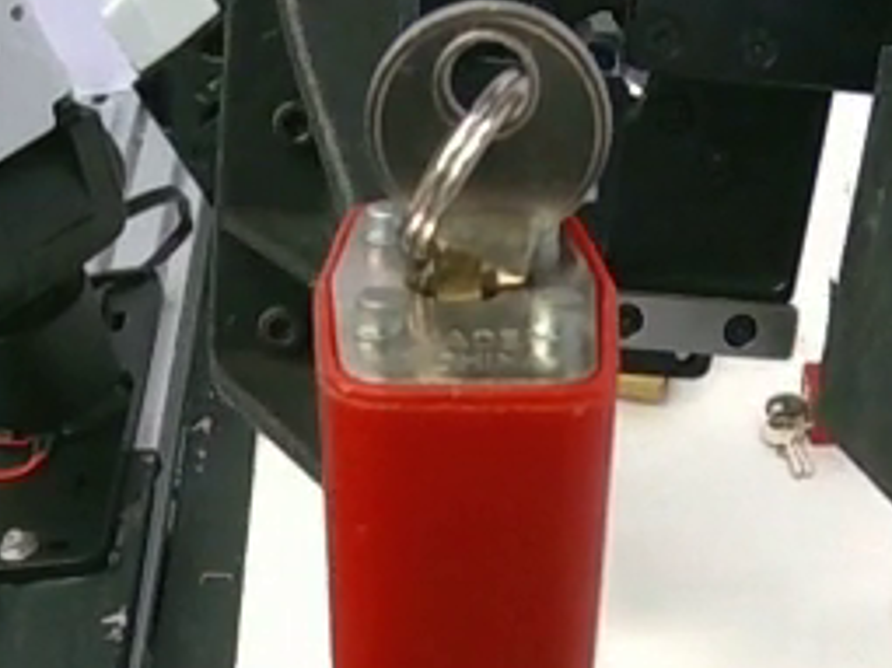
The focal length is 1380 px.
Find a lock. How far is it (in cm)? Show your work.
Position in the image: (466, 313)
Edges: (320, 396), (613, 396)
Apparent size = 613 − 320 = 293 px
Physical size ≈ 1.8 cm
Distance from the camera = focal length × physical size ÷ apparent size = 1380 × 1.8 ÷ 293 = 8.5 cm
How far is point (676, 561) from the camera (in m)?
0.509
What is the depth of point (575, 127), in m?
0.083
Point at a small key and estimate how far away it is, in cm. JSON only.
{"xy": [785, 428], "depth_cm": 54.7}
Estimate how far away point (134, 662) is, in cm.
50.4
